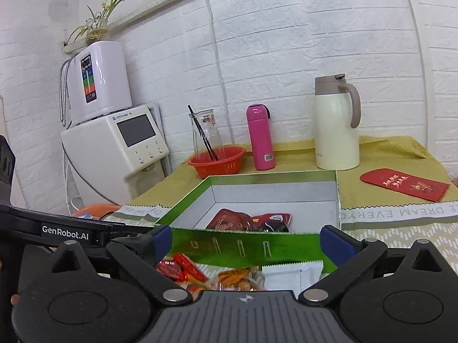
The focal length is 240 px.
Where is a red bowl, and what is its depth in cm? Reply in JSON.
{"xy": [229, 165], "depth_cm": 69.9}
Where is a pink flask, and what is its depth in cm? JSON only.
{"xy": [258, 114], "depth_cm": 69.2}
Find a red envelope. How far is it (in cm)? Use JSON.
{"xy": [394, 180], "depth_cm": 48.4}
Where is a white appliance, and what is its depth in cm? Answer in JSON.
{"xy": [117, 150], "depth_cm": 72.2}
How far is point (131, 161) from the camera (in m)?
0.739
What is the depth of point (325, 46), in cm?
63.4
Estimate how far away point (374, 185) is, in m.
0.497
